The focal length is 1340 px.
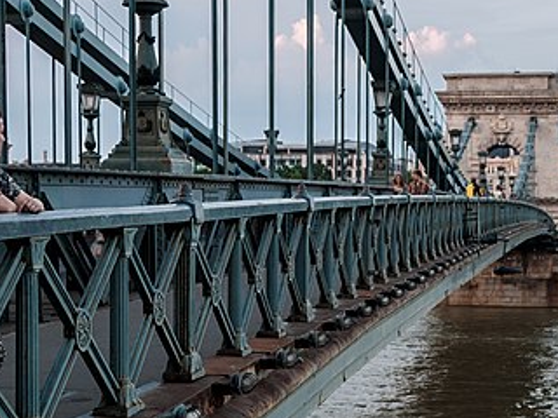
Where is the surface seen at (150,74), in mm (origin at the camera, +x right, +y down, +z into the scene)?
(-916, -970, 9913)

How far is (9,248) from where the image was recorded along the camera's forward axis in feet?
12.6

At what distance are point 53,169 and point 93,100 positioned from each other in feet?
36.1

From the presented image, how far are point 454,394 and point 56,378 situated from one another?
20.6 m

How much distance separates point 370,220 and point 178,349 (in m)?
5.86

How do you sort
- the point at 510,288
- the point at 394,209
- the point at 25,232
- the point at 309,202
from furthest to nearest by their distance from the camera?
the point at 510,288 > the point at 394,209 > the point at 309,202 > the point at 25,232

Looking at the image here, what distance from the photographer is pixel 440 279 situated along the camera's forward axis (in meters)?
13.8

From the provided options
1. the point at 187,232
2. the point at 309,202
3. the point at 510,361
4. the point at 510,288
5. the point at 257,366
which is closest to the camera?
the point at 187,232

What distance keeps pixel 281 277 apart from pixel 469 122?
59.5 m

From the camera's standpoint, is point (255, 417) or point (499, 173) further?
point (499, 173)

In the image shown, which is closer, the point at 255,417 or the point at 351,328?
the point at 255,417

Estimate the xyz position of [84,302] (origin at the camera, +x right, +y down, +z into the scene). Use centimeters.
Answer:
(-61, 30, 430)

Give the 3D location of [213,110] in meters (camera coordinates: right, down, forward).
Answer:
(-0.57, -0.87, 12.13)

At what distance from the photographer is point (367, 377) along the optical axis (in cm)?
2688

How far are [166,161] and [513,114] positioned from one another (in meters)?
61.0

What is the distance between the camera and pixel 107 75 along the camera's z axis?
2234 centimetres

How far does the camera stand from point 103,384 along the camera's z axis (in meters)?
4.78

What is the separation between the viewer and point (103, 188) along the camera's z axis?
881 centimetres

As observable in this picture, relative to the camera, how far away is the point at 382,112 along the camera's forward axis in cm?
2074

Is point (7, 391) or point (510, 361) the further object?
point (510, 361)

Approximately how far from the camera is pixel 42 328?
25.6 ft

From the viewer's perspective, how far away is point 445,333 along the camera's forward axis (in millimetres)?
38007

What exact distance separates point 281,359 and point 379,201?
4638 millimetres
